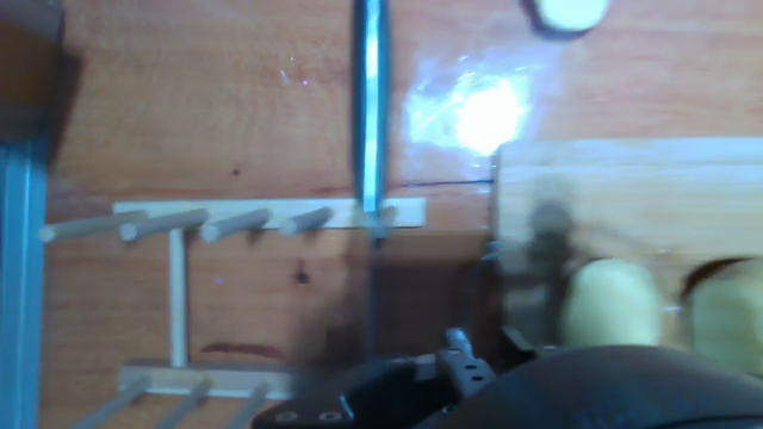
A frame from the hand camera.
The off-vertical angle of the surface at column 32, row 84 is 0°.
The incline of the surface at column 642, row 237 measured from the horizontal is 1°.
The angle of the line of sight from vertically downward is 7°.
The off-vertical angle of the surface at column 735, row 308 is 68°.
